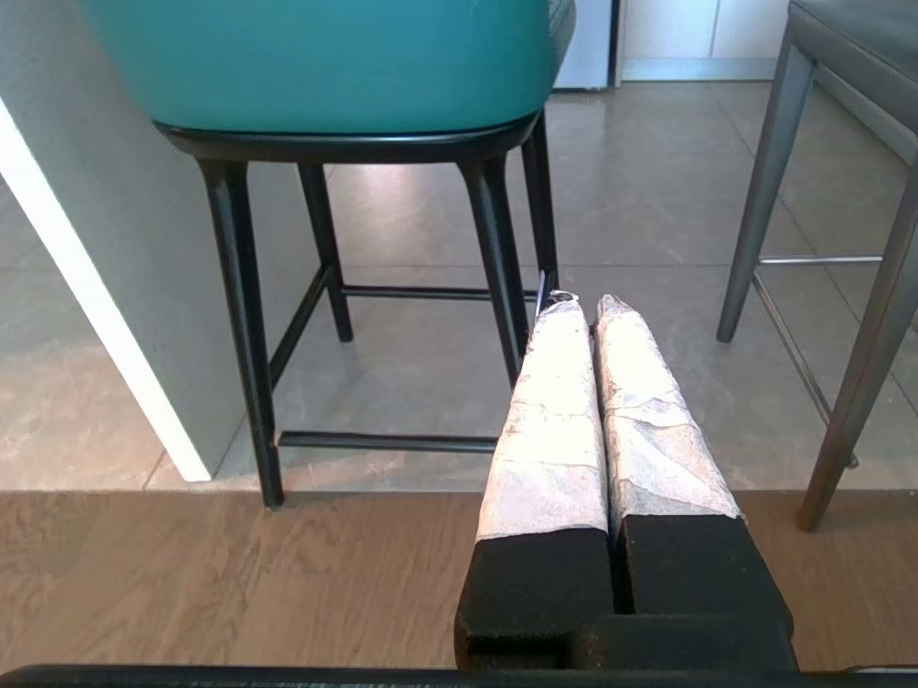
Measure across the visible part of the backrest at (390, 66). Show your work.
Real size ≈ 36.6 cm
Edge pixels: (116, 66), (553, 66)
Apparent size = 553 − 116 = 437 px
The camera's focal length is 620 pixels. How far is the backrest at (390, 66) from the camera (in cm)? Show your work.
Distance = focal length × real size ÷ apparent size = 620 × 36.6 ÷ 437 = 51.9 cm
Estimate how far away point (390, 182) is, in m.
1.742
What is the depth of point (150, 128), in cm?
79.3
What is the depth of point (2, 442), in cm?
101.5
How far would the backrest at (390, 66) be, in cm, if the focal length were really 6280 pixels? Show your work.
Distance = focal length × real size ÷ apparent size = 6280 × 36.6 ÷ 437 = 526.0 cm
